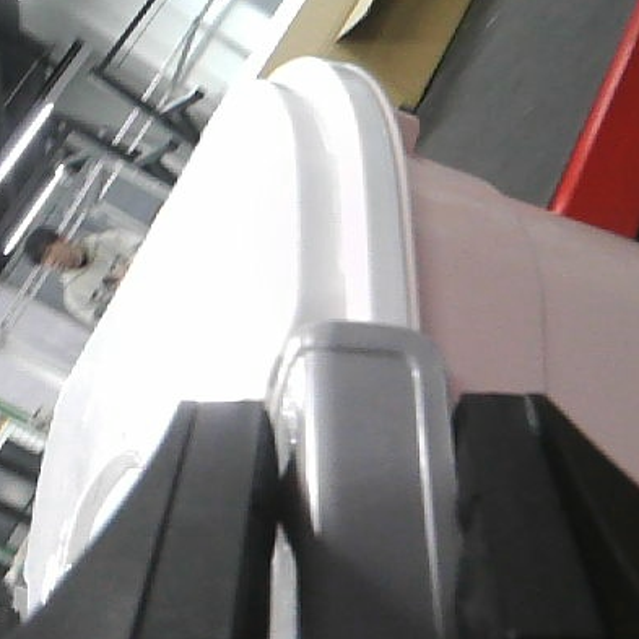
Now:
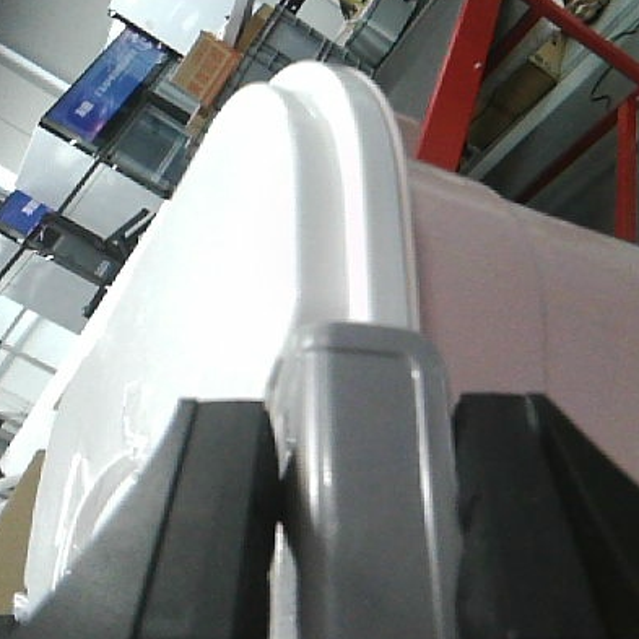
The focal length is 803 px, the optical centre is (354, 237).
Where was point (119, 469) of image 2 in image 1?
[120, 465]
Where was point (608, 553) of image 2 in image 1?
on the gripper
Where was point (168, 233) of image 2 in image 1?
[167, 229]
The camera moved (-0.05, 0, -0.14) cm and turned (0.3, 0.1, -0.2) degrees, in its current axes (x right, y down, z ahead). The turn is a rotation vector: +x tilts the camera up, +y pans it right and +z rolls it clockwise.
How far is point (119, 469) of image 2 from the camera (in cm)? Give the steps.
In image 1: (120, 465)
Lens distortion: small
Corrected for the turn = (120, 465) rotated by (-0.3, -0.1, 0.2) degrees = (117, 469)
Shift in x = 117 − 119 = -2 px, too small to triangulate
Depth by eye ≈ 24.7 cm
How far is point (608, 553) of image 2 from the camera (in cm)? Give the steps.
In image 1: it moves with the camera, so can't triangulate
Depth by eye ≈ 7.5 cm
